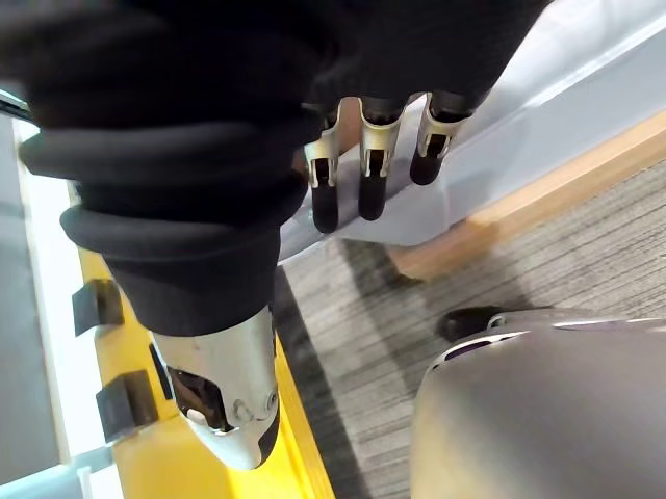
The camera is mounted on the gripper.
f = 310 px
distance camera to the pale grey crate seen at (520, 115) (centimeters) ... 20
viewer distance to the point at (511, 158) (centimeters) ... 26
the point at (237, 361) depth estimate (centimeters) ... 8
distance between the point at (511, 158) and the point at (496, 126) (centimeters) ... 8
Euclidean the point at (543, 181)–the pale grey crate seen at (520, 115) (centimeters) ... 23
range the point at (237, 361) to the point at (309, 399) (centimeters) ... 64
